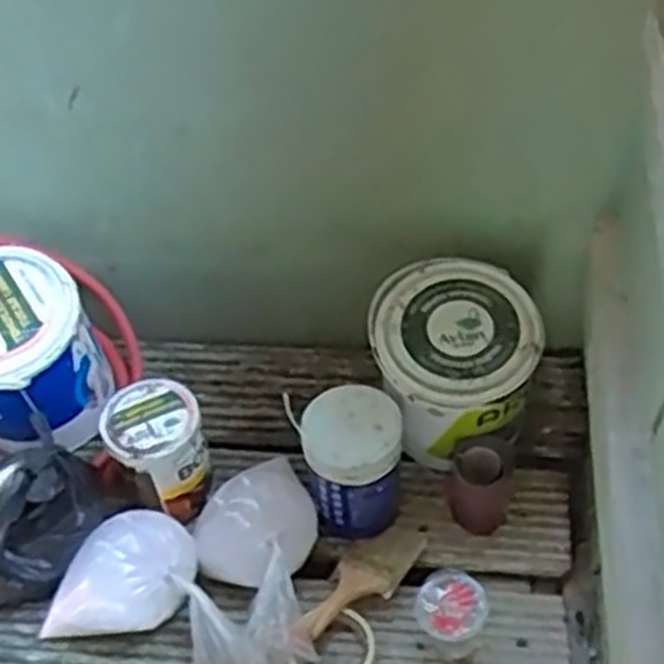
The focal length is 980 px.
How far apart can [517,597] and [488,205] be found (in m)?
0.456

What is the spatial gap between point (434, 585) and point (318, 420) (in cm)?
21.9

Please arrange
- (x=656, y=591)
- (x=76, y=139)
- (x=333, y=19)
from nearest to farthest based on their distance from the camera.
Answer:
1. (x=656, y=591)
2. (x=333, y=19)
3. (x=76, y=139)

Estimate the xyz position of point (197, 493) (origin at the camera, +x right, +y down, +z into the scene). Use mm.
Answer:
(-159, 191, 1147)

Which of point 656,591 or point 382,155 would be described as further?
point 382,155

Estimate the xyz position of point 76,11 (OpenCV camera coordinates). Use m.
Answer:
(-0.287, -0.360, 1.148)

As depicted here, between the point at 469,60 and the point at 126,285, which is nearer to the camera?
the point at 469,60

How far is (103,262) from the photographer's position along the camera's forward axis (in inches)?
48.80

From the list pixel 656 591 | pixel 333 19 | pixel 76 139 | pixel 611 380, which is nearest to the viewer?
pixel 656 591

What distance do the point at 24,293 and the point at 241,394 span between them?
31.0 cm

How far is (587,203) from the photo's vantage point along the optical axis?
110.7 centimetres

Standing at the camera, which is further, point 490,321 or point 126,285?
point 126,285

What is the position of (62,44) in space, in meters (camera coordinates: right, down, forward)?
(-0.312, -0.331, 1.174)

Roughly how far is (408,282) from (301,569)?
35.7 cm

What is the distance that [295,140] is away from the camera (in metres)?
1.159

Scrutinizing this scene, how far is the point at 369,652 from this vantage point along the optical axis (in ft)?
3.349

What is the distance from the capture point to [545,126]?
105.4 cm

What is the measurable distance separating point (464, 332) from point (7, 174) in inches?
23.88

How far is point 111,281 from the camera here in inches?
48.82

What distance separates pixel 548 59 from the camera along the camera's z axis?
39.34 inches

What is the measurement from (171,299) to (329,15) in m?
0.417

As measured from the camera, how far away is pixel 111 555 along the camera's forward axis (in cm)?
101.9

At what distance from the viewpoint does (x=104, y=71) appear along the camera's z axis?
1.186 meters
